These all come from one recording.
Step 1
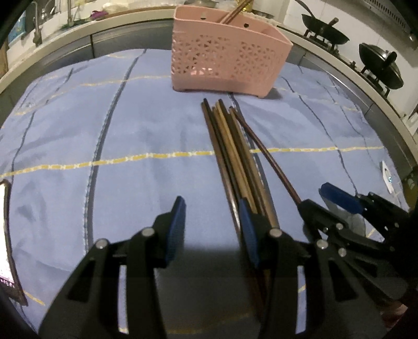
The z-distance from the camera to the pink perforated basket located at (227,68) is 18.5 cm.
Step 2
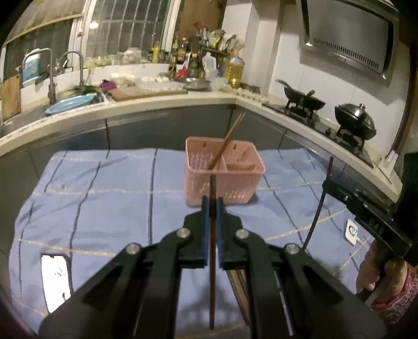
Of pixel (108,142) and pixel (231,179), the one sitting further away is pixel (108,142).
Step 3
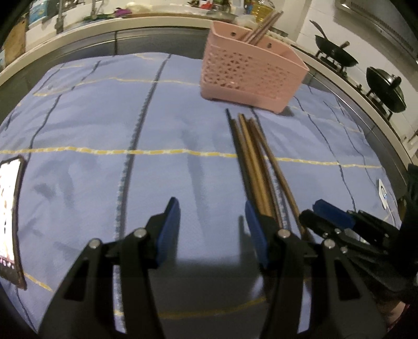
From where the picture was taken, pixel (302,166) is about 20.7 cm away.
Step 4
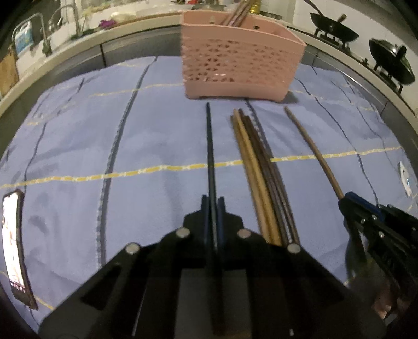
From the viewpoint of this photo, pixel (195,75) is 17.6 cm away.
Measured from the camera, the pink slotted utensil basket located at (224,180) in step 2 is 31.2 cm away.
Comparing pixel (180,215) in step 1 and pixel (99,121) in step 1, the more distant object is pixel (99,121) in step 1.
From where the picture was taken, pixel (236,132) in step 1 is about 17.3 cm away.
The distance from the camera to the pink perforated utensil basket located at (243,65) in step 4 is 16.9 cm.
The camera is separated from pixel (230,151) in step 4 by 16.0 cm.
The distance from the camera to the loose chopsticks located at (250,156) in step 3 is 18.5 cm.
